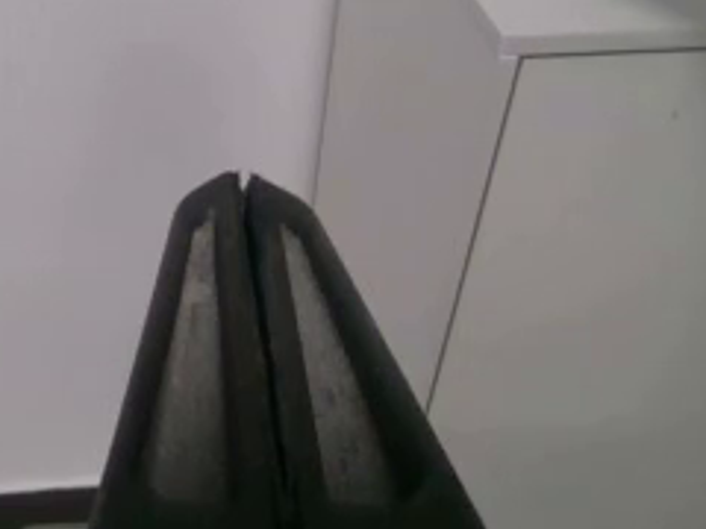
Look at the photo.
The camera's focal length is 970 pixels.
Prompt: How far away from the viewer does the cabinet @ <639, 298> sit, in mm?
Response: 507 mm

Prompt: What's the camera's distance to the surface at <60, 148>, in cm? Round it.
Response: 68 cm

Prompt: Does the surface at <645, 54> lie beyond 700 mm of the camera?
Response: No

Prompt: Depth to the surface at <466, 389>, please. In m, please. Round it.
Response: 0.52 m

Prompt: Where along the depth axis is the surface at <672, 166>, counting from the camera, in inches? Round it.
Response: 18 in

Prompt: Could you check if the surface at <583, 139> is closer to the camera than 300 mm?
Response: No

